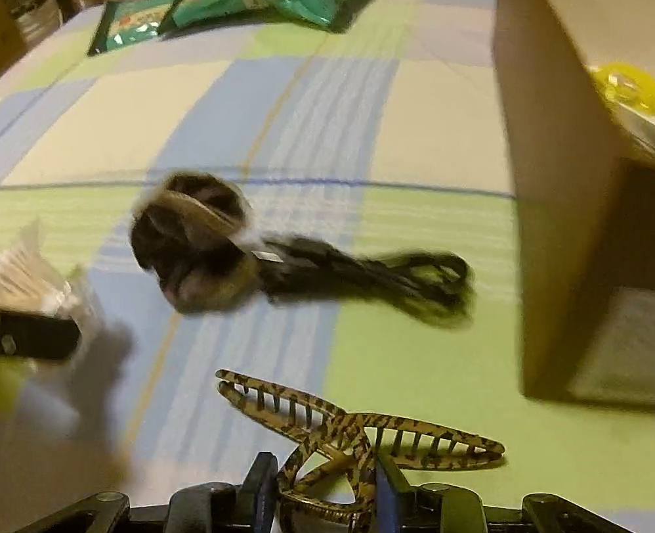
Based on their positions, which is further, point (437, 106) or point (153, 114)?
point (153, 114)

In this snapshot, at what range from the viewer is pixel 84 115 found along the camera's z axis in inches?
15.05

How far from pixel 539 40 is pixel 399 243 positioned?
0.121 metres

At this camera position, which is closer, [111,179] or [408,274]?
[408,274]

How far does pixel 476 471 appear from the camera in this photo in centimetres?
15.9

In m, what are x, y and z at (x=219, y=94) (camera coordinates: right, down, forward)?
(-0.084, -0.138, 0.368)

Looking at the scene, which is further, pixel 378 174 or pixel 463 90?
pixel 463 90

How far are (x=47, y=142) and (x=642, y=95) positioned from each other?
0.478 m

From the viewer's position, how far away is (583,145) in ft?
0.420

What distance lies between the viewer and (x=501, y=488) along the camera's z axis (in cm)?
15.5

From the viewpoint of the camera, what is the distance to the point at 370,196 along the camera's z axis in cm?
26.9

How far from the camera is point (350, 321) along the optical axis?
21.3cm

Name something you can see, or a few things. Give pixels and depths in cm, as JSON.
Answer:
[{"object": "cardboard box", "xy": [654, 288], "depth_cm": 11.8}]

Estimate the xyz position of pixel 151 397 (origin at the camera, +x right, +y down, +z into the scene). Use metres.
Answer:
(-0.075, 0.054, 0.194)

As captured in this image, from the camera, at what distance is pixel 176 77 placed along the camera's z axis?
15.91 inches

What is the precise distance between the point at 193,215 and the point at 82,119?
266mm

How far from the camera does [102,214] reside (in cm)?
28.4

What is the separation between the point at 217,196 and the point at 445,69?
0.249m
